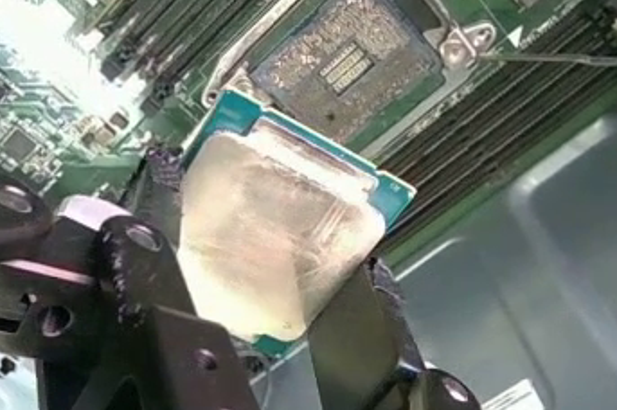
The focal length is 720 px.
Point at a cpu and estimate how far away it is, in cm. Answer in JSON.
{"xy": [274, 229], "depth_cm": 14.3}
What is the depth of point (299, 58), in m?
0.281
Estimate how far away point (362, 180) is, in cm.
14.6
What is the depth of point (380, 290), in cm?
14.0
